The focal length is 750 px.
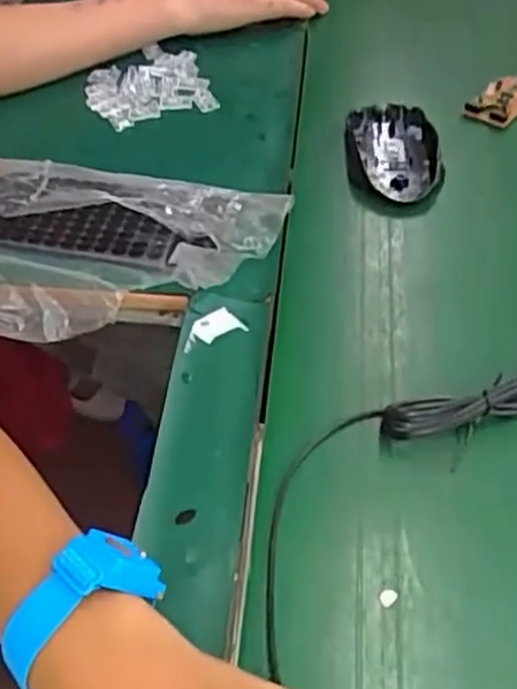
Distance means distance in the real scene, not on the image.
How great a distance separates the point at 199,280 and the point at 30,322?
11.2cm

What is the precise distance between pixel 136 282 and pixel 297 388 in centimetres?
12.2

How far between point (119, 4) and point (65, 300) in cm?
31.9

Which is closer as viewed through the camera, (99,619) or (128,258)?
(99,619)

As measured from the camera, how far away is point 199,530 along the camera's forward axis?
0.370 metres

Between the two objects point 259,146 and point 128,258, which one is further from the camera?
point 259,146

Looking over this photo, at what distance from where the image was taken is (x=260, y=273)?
0.476 meters

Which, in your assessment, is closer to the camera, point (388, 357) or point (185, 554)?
point (185, 554)

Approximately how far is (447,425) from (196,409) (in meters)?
0.133

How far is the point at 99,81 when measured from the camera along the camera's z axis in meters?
0.637

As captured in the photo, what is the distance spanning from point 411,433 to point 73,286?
230 mm

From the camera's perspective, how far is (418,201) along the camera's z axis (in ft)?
1.751

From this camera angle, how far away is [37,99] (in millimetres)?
644

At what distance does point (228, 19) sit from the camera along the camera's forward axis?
0.674 metres

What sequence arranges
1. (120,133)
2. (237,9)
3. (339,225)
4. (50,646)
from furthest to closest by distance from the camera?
(237,9) > (120,133) > (339,225) > (50,646)

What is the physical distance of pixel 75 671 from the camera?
279mm

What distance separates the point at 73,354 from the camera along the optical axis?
1.875 ft

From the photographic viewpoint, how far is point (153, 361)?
0.568 metres

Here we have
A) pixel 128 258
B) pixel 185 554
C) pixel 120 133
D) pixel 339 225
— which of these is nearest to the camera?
pixel 185 554

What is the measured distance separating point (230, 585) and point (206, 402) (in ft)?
0.334

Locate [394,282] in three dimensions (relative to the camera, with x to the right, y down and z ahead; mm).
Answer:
(86, -40, 488)

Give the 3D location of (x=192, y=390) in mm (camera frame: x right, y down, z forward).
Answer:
(-37, 25, 425)

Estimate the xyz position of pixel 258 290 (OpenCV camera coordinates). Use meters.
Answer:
(0.000, -0.033, 0.468)
